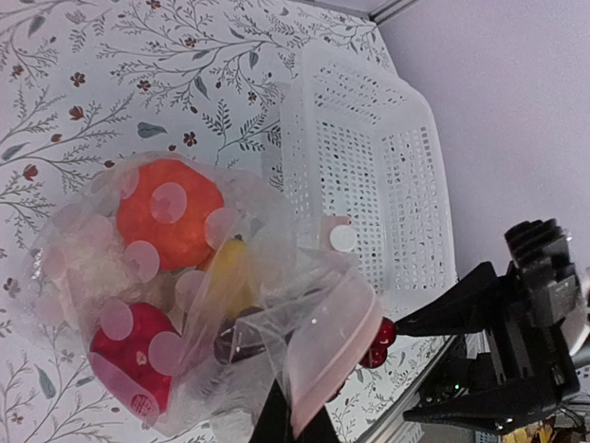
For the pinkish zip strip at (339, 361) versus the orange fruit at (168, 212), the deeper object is the orange fruit.
